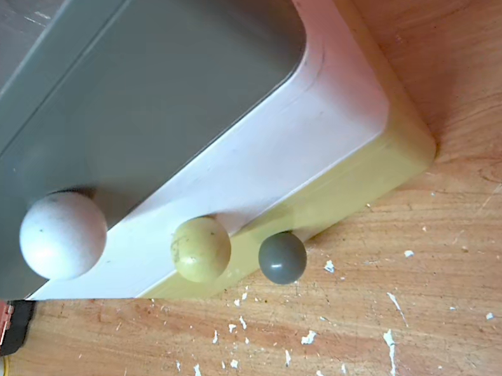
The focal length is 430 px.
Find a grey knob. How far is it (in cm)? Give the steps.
Pixel: (283, 251)
Endpoints: (259, 263), (306, 254)
Apparent span = sqrt((306 - 259)^2 + (263 - 254)^2) = 48 px
Real span: about 2.8 cm
Depth = focal length * real span / apparent span = 430 * 2.8 / 48 = 25.1 cm
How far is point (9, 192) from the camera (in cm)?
15.0
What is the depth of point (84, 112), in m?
0.12
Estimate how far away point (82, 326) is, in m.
0.45
